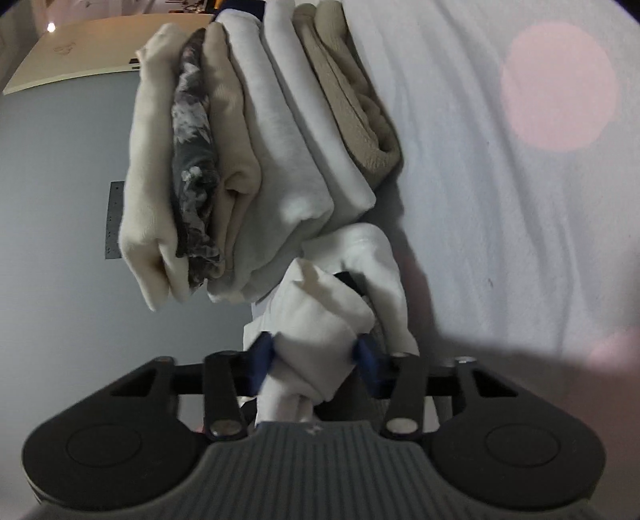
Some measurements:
Q: Let me know the depth of point (97,133). Use mm.
A: roughly 1262 millimetres
Q: Which object, point (549,125) or point (169,79), has more distance to the camera?
A: point (169,79)
Q: So is point (247,173) further from the camera than 90 millimetres, would you say?
A: yes
Q: Based on this photo, what's the distance between point (191,130) and point (169,79) in mm?
A: roughly 89 millimetres
